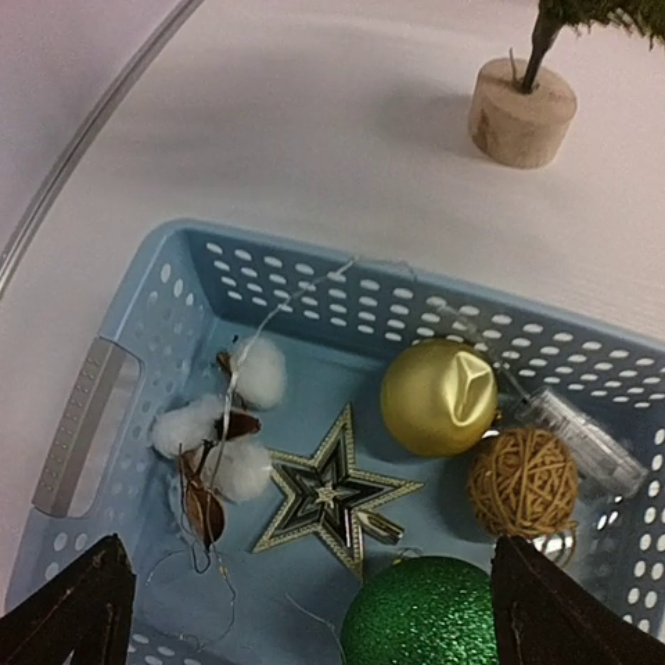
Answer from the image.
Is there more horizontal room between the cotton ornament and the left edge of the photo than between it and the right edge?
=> No.
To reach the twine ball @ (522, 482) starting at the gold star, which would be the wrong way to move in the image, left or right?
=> Left.
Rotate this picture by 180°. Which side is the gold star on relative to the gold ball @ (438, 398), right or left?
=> Right.
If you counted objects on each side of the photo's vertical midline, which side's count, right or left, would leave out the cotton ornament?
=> Right.
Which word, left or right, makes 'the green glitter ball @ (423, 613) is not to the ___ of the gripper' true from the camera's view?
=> Left.
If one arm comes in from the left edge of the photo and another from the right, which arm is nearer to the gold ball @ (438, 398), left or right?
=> Right.
